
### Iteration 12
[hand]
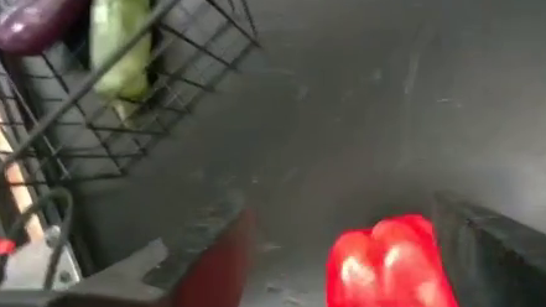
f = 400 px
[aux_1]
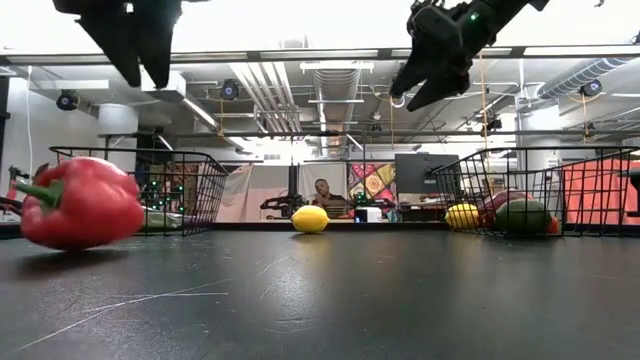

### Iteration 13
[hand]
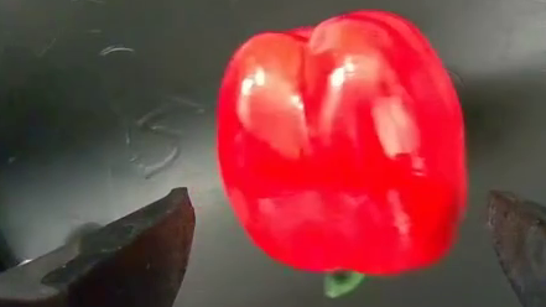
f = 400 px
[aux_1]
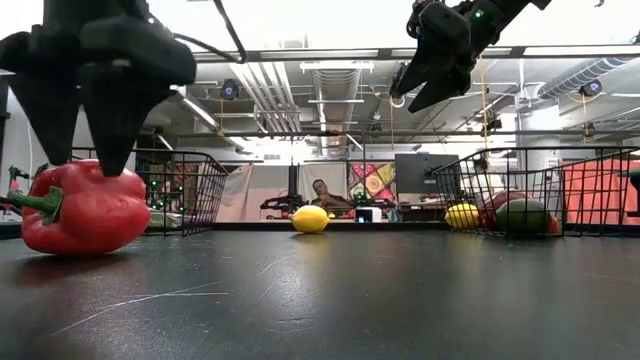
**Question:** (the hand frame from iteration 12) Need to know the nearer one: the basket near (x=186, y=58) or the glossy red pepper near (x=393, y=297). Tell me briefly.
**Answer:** The glossy red pepper, it seems.

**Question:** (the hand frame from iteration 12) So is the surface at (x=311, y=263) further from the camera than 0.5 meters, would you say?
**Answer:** No.

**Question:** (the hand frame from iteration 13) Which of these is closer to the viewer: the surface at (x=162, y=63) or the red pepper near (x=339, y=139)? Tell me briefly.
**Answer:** I'd say the red pepper near (x=339, y=139).

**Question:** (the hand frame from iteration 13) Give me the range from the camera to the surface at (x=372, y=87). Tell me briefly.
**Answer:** Estimated at 0.098 meters.

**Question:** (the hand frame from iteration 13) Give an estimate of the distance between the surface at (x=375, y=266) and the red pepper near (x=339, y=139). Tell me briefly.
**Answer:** My estimate is 0.038 meters.

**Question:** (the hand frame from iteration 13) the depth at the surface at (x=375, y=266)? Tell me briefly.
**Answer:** The surface at (x=375, y=266) sits about 0.111 meters away.

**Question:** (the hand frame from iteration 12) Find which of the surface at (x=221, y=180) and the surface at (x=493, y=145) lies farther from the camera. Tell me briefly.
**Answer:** I'd go with the surface at (x=221, y=180).

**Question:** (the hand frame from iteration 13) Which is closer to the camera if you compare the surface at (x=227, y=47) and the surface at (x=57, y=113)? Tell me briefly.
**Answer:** Pretty sure it's the surface at (x=227, y=47).

